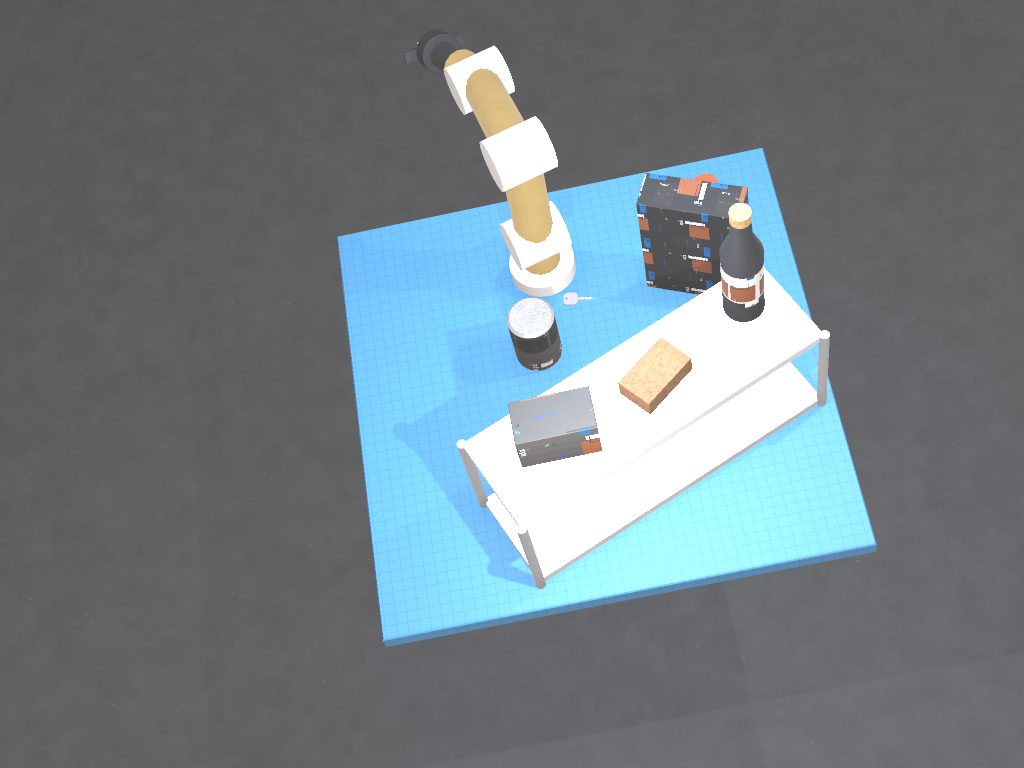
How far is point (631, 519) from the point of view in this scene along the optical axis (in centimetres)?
238.2

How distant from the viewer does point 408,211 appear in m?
3.569

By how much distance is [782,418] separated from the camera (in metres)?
2.426

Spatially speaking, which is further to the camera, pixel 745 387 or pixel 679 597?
pixel 679 597

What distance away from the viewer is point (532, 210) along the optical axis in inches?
95.49

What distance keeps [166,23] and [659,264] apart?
6.323 feet

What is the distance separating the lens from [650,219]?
2.418 m

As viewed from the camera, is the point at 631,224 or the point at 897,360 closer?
the point at 631,224

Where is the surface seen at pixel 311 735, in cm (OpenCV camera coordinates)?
(-37.6, 65.9, 301.2)

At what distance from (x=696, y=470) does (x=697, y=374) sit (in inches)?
7.76

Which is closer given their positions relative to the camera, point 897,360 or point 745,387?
point 745,387

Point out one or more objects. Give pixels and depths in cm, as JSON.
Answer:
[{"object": "can", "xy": [534, 333], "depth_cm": 245.0}, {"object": "box", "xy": [554, 427], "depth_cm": 218.0}]

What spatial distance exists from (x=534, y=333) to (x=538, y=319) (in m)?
0.025

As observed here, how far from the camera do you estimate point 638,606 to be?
119.72 inches

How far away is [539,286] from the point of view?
2.582 metres

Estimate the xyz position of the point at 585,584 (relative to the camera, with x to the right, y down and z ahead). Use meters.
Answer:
(0.108, 0.294, 2.358)

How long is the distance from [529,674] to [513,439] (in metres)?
0.879

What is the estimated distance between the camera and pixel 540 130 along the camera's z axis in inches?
90.87
